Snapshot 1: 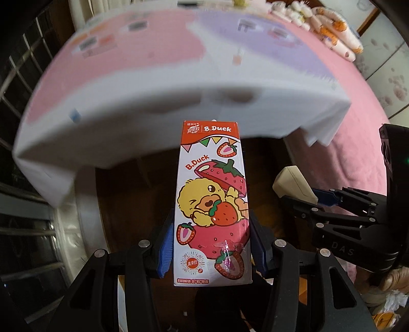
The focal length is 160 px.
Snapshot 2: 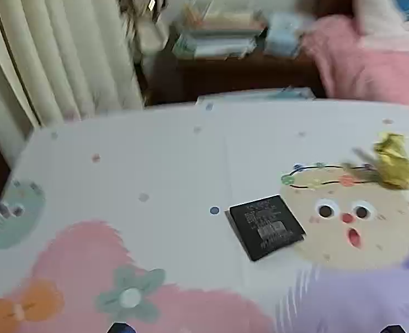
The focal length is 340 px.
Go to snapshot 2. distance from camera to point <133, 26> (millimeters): 957
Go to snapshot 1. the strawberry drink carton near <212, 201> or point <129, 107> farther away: point <129, 107>
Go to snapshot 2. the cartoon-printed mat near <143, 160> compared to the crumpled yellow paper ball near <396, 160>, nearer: crumpled yellow paper ball
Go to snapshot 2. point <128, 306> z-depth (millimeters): 336
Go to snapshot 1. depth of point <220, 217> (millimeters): 101
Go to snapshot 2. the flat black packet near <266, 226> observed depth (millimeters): 379
